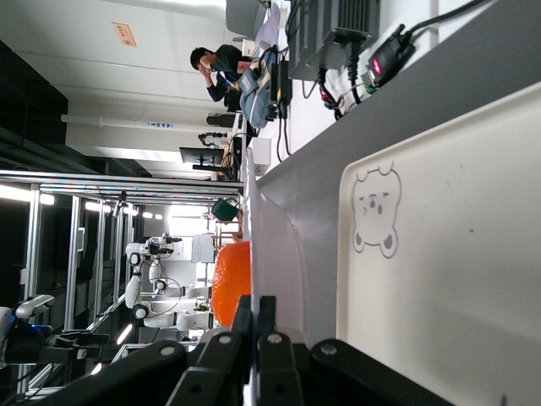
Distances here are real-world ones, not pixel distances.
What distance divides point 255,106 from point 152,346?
3.741ft

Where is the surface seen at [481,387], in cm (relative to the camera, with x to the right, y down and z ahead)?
(14.0, 12.3, 21.7)

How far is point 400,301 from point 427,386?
73 mm

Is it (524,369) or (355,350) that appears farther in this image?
(524,369)

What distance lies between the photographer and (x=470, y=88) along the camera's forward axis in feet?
0.819

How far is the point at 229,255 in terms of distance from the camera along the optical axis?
222 mm

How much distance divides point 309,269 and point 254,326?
473 mm

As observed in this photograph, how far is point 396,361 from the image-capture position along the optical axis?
1.036ft

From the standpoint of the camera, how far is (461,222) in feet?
0.802

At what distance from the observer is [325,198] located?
1.792 ft

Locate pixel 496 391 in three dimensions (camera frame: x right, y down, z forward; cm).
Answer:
(14.2, 11.9, 20.6)

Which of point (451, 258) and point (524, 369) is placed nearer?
point (524, 369)

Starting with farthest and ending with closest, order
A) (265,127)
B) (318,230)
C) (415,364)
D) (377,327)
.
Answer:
(265,127), (318,230), (377,327), (415,364)

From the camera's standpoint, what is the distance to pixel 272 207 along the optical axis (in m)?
0.202

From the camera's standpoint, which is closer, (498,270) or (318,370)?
(318,370)

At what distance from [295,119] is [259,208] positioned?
0.685m

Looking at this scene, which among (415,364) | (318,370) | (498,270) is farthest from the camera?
(415,364)

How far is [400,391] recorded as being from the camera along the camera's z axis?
9.0 cm

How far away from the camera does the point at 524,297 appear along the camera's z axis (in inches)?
7.60

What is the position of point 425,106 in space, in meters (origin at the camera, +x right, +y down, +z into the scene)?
(0.142, -0.090, 0.302)

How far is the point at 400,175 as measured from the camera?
326mm

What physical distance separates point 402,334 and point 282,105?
2.393 ft

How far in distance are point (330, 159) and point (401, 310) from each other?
0.286 m
